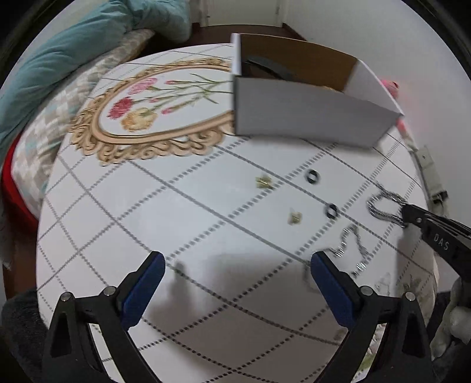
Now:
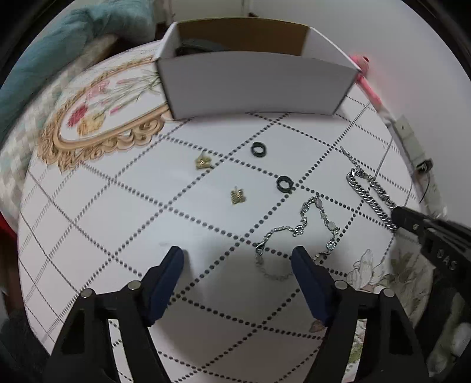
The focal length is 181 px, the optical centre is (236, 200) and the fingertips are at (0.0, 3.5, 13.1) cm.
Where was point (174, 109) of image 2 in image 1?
[238, 125]
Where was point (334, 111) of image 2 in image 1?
[372, 145]
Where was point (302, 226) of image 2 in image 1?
[342, 249]
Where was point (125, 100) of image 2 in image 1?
[178, 103]
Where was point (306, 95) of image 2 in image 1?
[355, 131]
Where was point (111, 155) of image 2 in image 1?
[164, 158]
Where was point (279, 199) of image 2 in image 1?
[325, 224]
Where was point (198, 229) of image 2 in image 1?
[256, 244]
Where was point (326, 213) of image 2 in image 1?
[361, 239]
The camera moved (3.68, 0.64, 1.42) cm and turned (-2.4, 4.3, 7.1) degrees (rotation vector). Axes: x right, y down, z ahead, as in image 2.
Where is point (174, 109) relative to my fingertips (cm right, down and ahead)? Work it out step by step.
Match in image 1: (238, 125)
Lens distortion: too large to triangulate
Depth by eye ≈ 14.4 cm
Right of the camera ≈ -5.7 cm
Down from the camera ≈ -8.3 cm
Offset = (right, down, depth) − fingertips = (-5.7, -8.3, 14.4) − (0.0, 3.5, 13.1) = (-5.7, -11.8, 1.3) cm
Between the fingers? no
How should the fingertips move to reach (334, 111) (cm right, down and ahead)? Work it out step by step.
Match in image 1: (372, 145)
Lens distortion: large, but it has little effect on this depth
With the camera's turn undone = (372, 145) rotated by (2.4, -4.3, -7.1) degrees = (346, 125)
Parallax in y = 125 − 111 = 14 px
Pixels from centre = 125 − 200 = -75 px
Depth = (focal length × move down − pixels from centre × move ahead) / parallax = (181 × 0.64 − (-75) × 1.42) / 14 = (115.84 − (-106.5)) / 14 = 222.34 / 14 = 15.9 cm
Right of the camera ≈ 10.6 cm
Down from the camera ≈ -9.7 cm
Offset = (right, down, depth) − fingertips = (10.6, -9.7, 15.9) − (0.0, 3.5, 13.1) = (10.6, -13.2, 2.8) cm
Between the fingers? no
